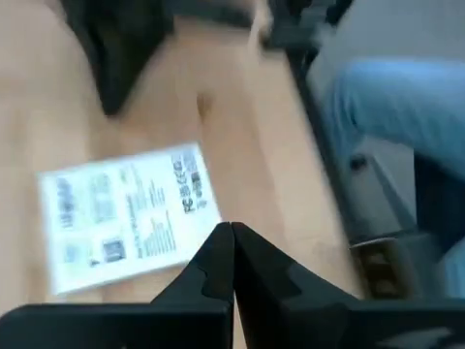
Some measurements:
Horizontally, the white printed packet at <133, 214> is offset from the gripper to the left.
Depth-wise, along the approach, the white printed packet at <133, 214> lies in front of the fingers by 10.4 cm.
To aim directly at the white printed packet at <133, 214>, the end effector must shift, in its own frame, down.
